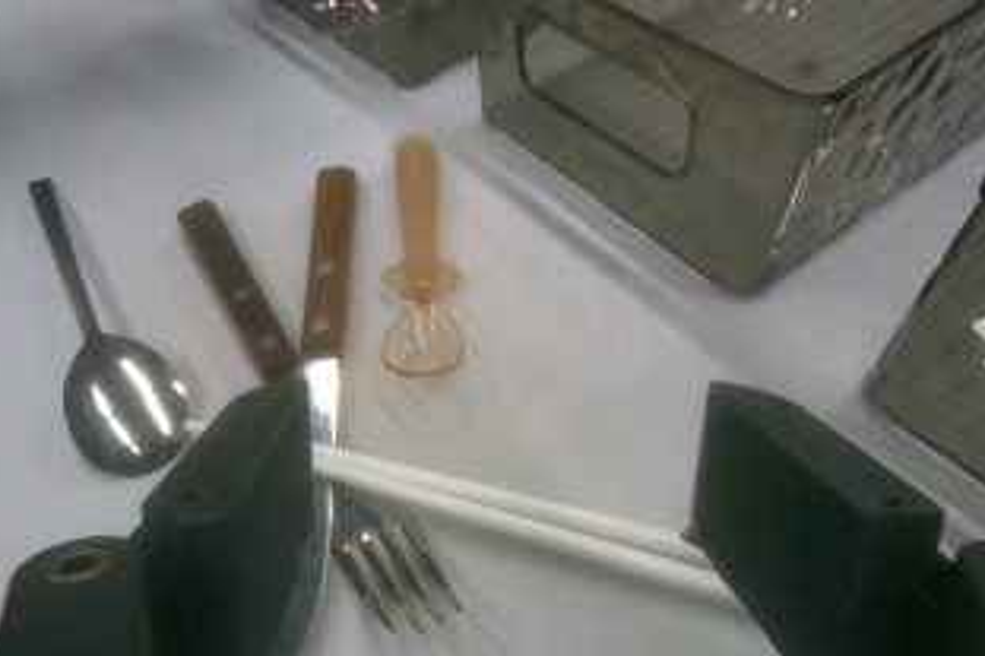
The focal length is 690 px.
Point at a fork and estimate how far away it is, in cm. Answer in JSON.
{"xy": [384, 559], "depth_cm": 19.2}
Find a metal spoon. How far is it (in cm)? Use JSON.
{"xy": [125, 397], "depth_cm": 22.3}
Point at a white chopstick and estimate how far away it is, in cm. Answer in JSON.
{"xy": [622, 546], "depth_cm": 18.8}
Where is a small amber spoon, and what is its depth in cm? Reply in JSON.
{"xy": [422, 343], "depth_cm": 23.7}
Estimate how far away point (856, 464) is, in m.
0.076
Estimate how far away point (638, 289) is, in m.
0.243
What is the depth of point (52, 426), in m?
0.232
